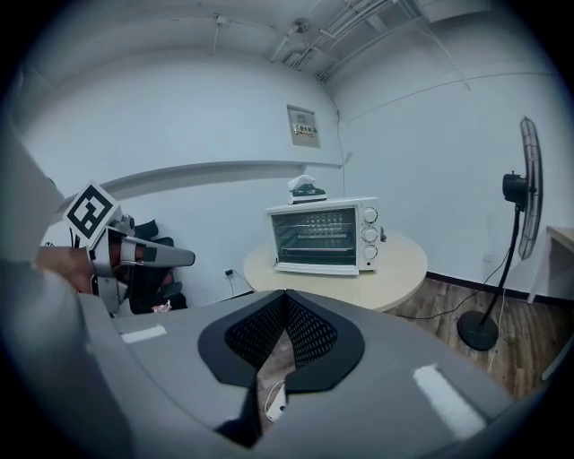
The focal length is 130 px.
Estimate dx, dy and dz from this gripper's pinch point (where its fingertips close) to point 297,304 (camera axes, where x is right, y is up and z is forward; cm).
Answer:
(1.4, -0.8, -1.3)

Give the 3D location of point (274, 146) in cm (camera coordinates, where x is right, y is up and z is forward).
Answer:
(-13.1, 79.5, 126.8)

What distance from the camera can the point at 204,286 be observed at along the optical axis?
1.147m

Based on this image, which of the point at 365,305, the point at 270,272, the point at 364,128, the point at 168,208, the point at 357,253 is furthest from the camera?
the point at 364,128

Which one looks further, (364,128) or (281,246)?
(364,128)

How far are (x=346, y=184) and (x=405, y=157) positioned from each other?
86.4 cm

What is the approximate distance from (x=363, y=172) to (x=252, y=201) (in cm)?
146.1

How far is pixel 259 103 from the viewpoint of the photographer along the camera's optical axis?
44.50 inches

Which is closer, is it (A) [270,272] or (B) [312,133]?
(A) [270,272]

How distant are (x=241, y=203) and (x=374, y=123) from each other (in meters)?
1.869

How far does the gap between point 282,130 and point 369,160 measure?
1.141 m

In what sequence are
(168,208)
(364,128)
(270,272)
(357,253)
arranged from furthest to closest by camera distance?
(364,128), (168,208), (270,272), (357,253)

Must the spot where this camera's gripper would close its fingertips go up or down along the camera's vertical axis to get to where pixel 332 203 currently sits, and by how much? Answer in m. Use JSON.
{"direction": "up", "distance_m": 0.123}

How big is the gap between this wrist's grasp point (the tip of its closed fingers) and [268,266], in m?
0.530

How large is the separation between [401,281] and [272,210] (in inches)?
20.45

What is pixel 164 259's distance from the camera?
0.448ft

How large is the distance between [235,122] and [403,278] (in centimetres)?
159.5

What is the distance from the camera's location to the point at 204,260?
1.144 metres

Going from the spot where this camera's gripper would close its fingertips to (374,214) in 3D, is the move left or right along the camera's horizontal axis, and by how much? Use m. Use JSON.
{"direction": "right", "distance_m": 0.274}

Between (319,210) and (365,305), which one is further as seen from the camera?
(319,210)

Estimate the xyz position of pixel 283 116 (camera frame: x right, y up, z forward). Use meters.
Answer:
(-0.043, 1.204, 1.284)

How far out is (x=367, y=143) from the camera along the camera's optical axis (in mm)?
1452

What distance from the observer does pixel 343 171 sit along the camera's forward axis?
1842 millimetres

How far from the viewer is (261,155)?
3.966 feet

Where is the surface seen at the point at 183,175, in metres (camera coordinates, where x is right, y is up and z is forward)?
(-0.929, 0.438, 0.993)

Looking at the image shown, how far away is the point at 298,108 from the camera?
4.483 feet

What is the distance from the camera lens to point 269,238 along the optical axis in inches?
21.76
